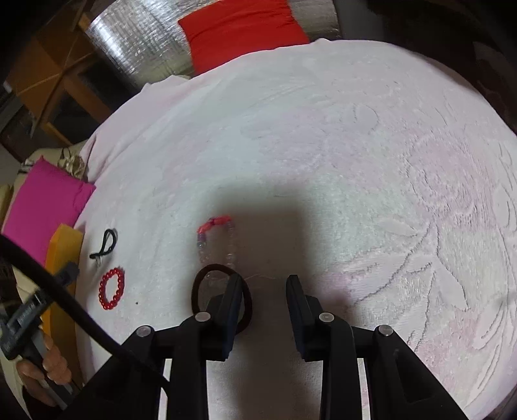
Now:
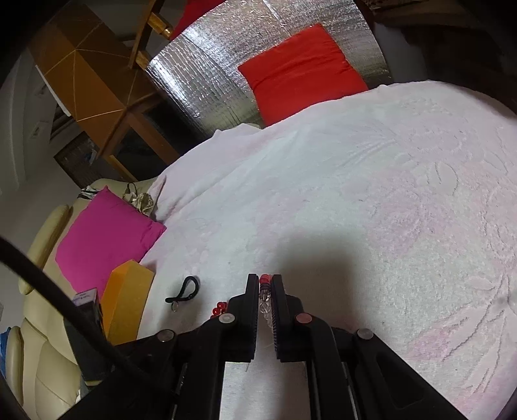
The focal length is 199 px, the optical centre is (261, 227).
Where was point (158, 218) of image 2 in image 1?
[90, 179]
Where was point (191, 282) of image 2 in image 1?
[109, 235]
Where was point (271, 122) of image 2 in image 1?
[200, 72]
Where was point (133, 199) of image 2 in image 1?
[67, 163]
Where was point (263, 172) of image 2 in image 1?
[179, 120]
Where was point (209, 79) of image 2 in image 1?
[147, 35]
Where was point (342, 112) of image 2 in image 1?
[271, 61]
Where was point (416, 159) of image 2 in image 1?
[332, 100]
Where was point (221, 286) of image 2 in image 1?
[133, 234]
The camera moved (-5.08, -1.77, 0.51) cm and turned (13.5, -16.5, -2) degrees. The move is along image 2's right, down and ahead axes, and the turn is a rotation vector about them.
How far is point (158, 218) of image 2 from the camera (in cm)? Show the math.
Match in image 1: (90, 179)
Lens distortion: too large to triangulate
Estimated depth ≈ 63.8 cm
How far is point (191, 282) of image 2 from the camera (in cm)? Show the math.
Match in image 1: (109, 235)
Lens distortion: too large to triangulate
Estimated depth ≈ 29.9 cm
